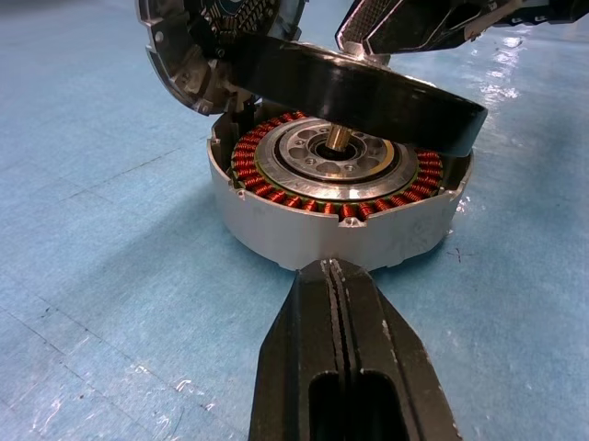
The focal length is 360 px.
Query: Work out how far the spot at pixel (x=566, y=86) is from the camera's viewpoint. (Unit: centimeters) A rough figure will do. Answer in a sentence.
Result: It's 25 cm away.
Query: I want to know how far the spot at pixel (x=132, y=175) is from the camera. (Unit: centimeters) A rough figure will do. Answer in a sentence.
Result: The spot at pixel (x=132, y=175) sits about 17 cm away.
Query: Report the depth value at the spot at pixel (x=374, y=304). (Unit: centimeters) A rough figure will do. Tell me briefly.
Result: Somewhere near 7 cm.
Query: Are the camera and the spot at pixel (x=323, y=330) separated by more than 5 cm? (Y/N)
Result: Y.
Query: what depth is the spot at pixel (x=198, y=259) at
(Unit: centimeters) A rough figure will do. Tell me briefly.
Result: 13 cm from the camera.
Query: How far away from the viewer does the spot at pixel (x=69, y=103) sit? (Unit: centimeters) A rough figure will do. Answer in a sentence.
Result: I'd say 23 cm.
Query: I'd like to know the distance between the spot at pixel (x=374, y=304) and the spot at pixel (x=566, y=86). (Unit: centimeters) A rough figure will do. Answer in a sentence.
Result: That's roughly 28 cm.
